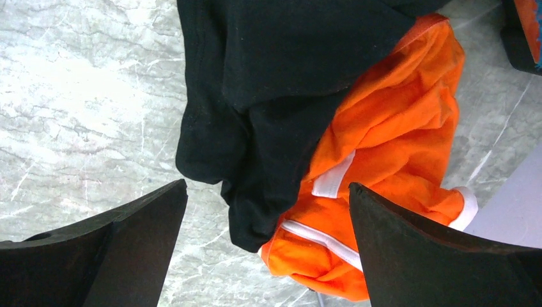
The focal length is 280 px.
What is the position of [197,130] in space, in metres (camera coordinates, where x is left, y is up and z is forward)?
(0.055, 0.015, 0.194)

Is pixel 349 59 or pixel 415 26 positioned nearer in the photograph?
pixel 349 59

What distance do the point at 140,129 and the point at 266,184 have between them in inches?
4.28

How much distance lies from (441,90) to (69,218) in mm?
312

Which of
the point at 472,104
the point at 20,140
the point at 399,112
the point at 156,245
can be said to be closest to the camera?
the point at 156,245

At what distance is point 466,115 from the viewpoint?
0.767ft

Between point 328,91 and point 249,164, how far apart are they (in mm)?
87

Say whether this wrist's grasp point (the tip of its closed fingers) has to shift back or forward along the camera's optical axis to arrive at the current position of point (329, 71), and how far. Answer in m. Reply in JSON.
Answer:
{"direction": "back", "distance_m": 0.022}

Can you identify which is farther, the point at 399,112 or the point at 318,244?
the point at 318,244

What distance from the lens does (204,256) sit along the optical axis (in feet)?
0.885

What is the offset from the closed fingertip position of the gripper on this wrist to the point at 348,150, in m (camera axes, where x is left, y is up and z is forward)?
(-0.053, 0.020, 0.034)

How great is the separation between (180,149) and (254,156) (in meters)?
0.056

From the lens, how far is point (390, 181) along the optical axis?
195 mm

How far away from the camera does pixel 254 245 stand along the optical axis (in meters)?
0.196

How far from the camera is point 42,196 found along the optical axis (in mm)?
225

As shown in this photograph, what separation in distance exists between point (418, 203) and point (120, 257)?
0.603ft

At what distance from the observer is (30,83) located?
189mm

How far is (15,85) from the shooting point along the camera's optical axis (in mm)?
188

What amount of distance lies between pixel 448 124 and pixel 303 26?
0.483 feet

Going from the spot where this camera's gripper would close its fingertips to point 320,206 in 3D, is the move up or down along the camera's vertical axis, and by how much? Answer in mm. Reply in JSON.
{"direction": "down", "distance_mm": 25}

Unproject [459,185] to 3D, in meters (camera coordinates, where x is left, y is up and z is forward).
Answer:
(-0.177, -0.032, 0.266)

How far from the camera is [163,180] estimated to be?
230 mm

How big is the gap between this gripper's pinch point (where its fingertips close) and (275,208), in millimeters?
34

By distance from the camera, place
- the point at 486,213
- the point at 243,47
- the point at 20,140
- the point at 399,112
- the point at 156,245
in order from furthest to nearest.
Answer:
the point at 486,213, the point at 20,140, the point at 399,112, the point at 243,47, the point at 156,245

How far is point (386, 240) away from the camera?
96 mm

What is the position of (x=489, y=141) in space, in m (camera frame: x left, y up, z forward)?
(-0.192, 0.010, 0.247)

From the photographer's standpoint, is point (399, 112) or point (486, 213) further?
point (486, 213)
